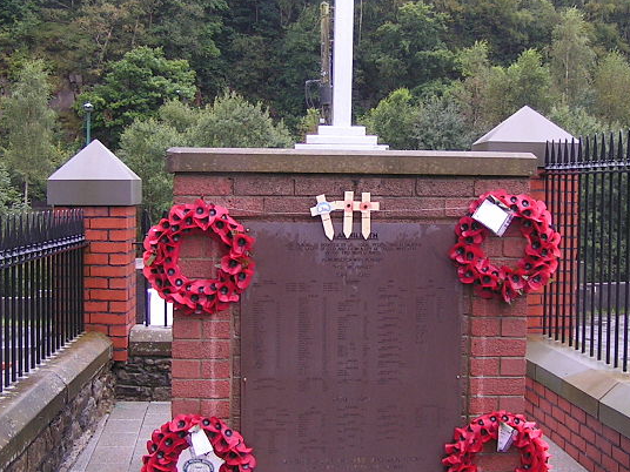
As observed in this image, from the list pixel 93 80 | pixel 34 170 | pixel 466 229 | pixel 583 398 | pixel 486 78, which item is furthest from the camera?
pixel 93 80

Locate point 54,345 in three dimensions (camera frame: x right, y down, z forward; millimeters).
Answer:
(-1785, 753, 5946)

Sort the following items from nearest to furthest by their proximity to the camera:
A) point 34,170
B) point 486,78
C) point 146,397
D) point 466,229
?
point 466,229 < point 146,397 < point 34,170 < point 486,78

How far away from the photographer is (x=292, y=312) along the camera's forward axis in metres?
4.33

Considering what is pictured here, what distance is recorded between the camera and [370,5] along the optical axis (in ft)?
200

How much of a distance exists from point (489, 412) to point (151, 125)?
35976mm

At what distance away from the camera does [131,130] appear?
39211 mm

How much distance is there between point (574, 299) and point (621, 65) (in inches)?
1722

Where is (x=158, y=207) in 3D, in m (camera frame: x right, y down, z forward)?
(-5.94, -1.10, 32.41)

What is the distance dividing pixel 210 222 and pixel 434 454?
5.46 ft

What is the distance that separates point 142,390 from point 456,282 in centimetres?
387

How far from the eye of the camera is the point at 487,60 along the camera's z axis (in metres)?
55.8

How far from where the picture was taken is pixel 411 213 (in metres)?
4.36

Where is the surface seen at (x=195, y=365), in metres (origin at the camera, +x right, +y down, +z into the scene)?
(-0.60, 0.65, 4.32)

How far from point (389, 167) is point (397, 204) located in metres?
0.21

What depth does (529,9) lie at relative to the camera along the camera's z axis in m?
61.7

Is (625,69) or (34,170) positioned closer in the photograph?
(34,170)

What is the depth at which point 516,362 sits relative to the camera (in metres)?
4.39

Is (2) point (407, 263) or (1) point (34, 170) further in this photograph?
(1) point (34, 170)

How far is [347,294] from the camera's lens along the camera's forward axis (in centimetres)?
434

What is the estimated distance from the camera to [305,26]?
59.7 meters

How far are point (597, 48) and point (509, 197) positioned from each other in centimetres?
5948
